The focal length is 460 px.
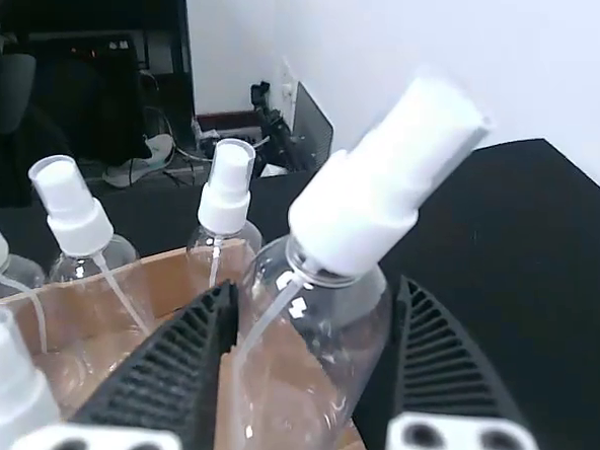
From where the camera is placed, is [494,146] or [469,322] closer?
[469,322]

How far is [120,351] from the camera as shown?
27.7 cm

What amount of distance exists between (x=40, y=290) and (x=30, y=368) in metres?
0.093

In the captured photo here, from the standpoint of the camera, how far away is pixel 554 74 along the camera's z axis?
1.517 ft

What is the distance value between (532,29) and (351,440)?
45.7cm

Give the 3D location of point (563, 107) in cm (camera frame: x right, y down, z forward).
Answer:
(26.4, -11.8, 46.2)

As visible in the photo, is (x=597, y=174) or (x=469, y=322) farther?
(x=597, y=174)

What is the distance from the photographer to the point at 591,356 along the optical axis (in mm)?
299

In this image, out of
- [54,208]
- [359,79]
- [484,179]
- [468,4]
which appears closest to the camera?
[54,208]

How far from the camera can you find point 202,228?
0.764ft

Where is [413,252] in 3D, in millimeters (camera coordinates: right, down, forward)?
(88, 22, 358)

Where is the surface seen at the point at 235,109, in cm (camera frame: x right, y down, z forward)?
(-23.4, -41.8, 166.5)

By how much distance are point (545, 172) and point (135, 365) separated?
44.2 cm

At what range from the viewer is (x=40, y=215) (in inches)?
14.43

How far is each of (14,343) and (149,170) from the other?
1.284 m

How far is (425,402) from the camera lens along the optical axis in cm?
8.8

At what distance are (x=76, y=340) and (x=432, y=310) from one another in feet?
0.763

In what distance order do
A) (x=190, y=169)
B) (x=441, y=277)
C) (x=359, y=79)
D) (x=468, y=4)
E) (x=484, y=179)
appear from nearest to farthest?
1. (x=441, y=277)
2. (x=484, y=179)
3. (x=468, y=4)
4. (x=359, y=79)
5. (x=190, y=169)

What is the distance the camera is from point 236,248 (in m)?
0.234

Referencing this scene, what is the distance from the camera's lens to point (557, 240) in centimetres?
37.5

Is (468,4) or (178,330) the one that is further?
(468,4)

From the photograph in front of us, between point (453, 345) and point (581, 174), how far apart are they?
16.44 inches

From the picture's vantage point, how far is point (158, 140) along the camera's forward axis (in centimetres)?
142.2
